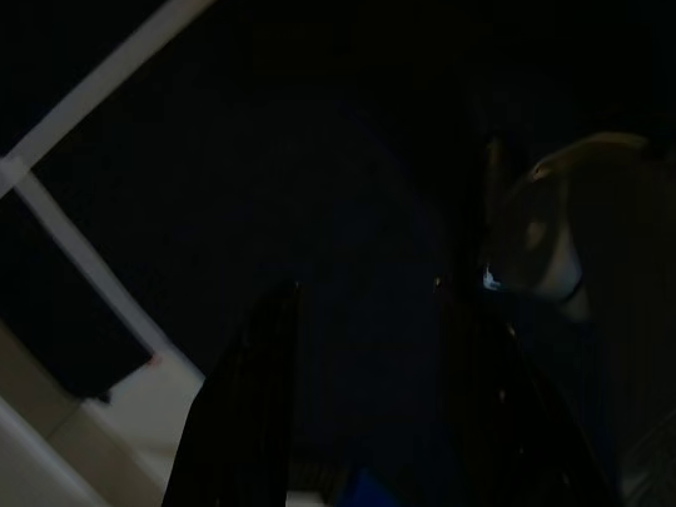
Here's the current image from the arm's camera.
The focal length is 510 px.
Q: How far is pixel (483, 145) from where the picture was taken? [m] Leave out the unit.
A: 0.612
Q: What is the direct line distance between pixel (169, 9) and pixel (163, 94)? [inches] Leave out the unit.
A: 3.8
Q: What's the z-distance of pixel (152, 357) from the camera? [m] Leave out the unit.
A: 0.754
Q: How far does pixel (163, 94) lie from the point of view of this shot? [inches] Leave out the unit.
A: 24.3
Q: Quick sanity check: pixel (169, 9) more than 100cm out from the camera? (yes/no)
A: No.
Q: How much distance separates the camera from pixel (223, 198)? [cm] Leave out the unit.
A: 66.1
